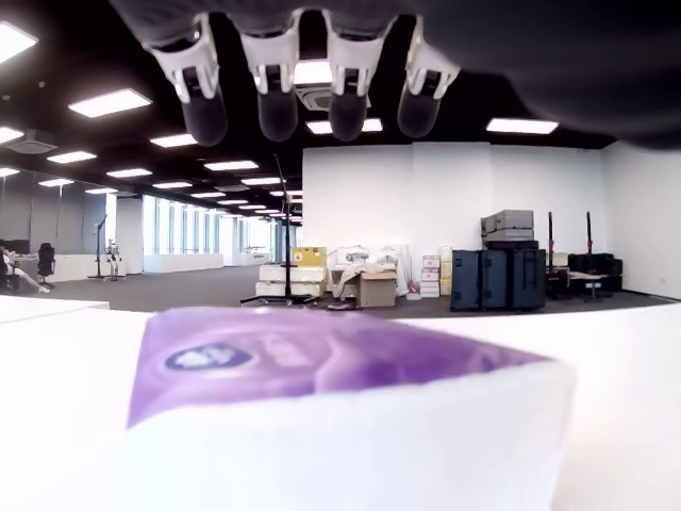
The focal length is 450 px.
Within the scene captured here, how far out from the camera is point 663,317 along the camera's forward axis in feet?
1.612

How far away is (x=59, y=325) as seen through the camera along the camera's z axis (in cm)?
49.1

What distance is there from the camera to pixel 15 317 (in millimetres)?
485

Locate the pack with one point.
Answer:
(341, 414)

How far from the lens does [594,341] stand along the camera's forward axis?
447 millimetres
